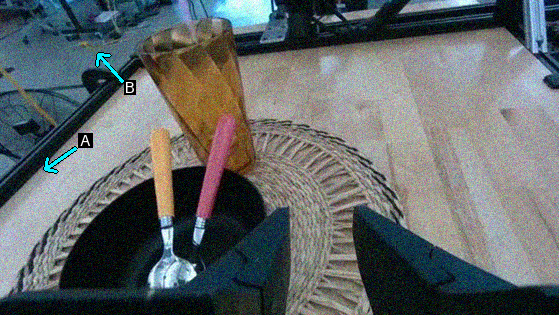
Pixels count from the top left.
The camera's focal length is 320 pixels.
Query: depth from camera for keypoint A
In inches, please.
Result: roughly 18.6 inches
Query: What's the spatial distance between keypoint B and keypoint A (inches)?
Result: roughly 142.1 inches
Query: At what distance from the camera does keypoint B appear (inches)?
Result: roughly 138.0 inches
